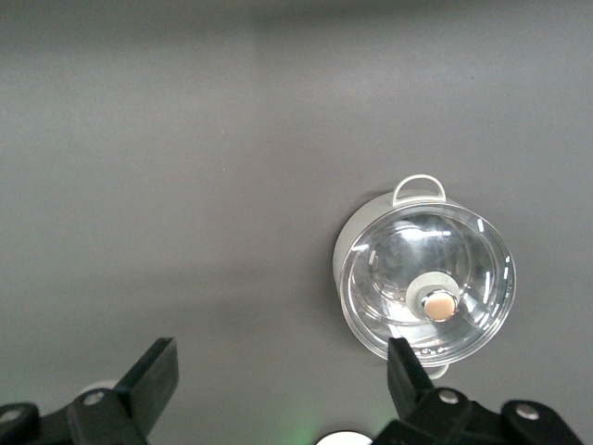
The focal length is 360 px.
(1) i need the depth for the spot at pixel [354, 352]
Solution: Around 661 millimetres
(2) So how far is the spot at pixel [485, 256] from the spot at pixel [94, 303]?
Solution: Around 677 millimetres
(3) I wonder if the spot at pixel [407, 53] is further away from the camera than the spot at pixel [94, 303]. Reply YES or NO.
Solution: NO
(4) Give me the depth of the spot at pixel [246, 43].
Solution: Around 559 millimetres
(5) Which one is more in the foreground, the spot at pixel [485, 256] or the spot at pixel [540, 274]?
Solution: The spot at pixel [485, 256]
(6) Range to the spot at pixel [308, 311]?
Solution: Around 648 millimetres
